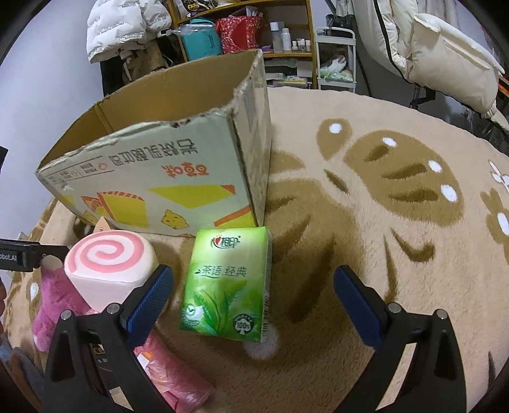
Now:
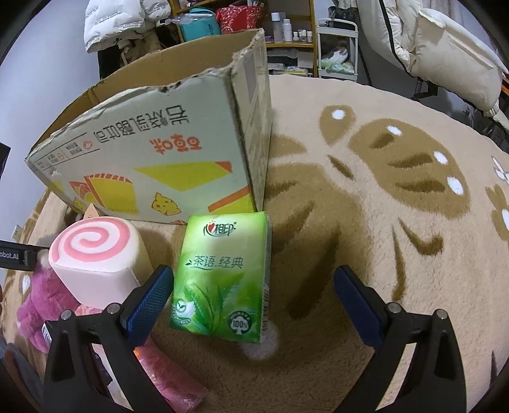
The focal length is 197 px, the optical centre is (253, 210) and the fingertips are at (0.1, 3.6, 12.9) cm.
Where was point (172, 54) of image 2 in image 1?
[176, 74]
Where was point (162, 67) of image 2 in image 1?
[167, 85]
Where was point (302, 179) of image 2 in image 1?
[300, 194]
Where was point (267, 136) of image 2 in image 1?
[267, 153]
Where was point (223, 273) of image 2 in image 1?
[229, 281]
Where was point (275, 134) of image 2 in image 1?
[275, 150]
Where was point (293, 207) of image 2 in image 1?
[291, 221]
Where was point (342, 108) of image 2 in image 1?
[339, 121]
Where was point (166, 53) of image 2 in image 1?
[170, 73]
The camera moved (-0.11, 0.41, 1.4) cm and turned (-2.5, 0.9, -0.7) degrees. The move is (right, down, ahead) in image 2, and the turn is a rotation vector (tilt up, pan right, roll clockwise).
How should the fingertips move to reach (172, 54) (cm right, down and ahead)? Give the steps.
Match in image 1: (176, 74)
Lens distortion: too large to triangulate
Estimated depth ≈ 14.2 cm
Right of the camera ≈ -8.4 cm
Down from the camera ≈ -16.2 cm
From the fingertips = (right, down, depth) - fingertips = (-8.4, -16.2, 14.2) - (0.1, 3.6, 12.9) = (-8.5, -19.8, 1.3) cm
Between the fingers? no
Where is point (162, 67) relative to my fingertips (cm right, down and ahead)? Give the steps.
Match in image 1: (167, 85)
Lens distortion: too large to triangulate
Estimated depth ≈ 15.3 cm
Right of the camera ≈ -10.0 cm
Down from the camera ≈ -15.6 cm
From the fingertips = (right, down, depth) - fingertips = (-10.0, -15.6, 15.3) - (0.1, 3.6, 12.9) = (-10.1, -19.2, 2.4) cm
Between the fingers? no
